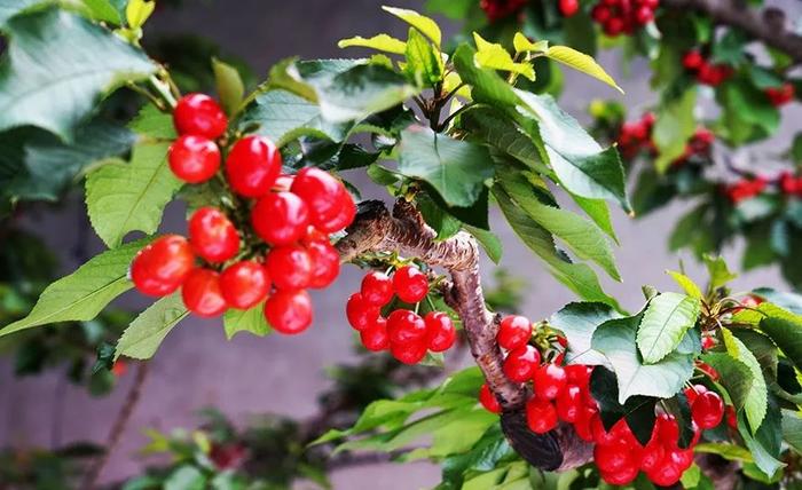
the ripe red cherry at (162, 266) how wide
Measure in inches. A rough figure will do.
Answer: 1 inch
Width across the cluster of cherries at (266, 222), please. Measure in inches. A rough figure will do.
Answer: 3 inches
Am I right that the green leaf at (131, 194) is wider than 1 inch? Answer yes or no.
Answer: Yes
